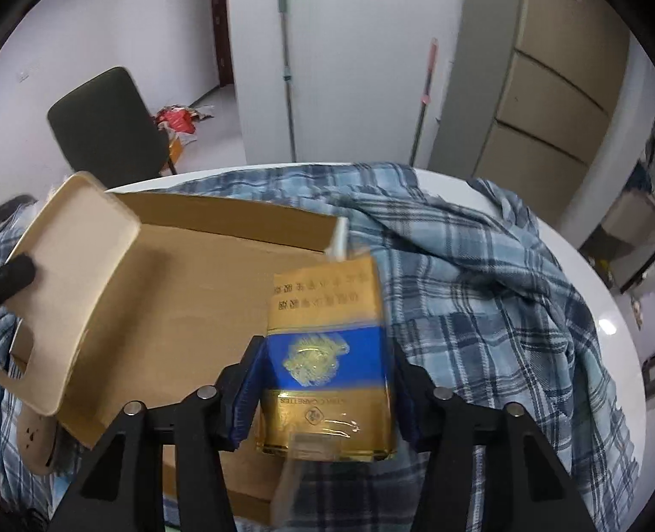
whether pixel [381, 143] is farther from the viewer than pixel [384, 423] Answer: yes
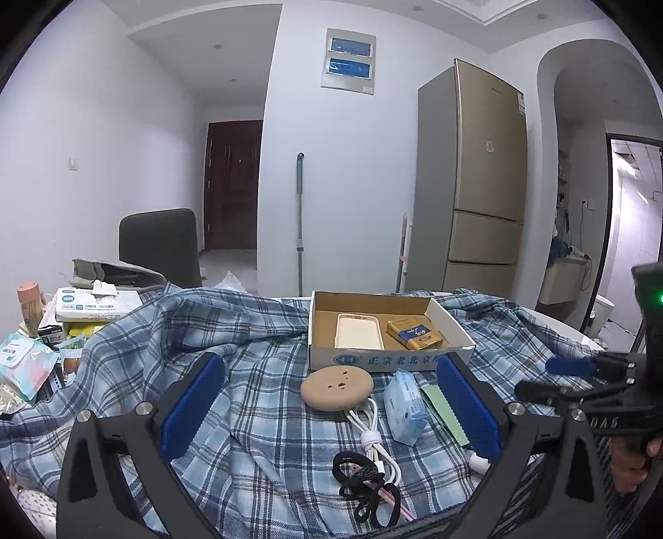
whether pixel [171, 173] is farther from the viewer than pixel [332, 173] Answer: yes
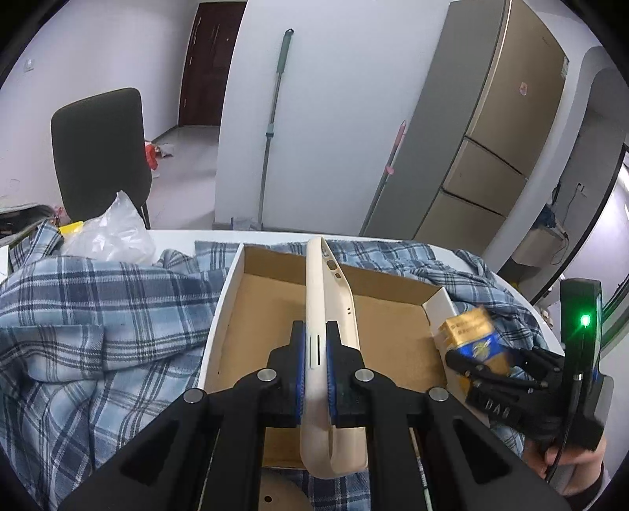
whether pixel [480, 322] is farther from the viewer than pixel [199, 145] Answer: no
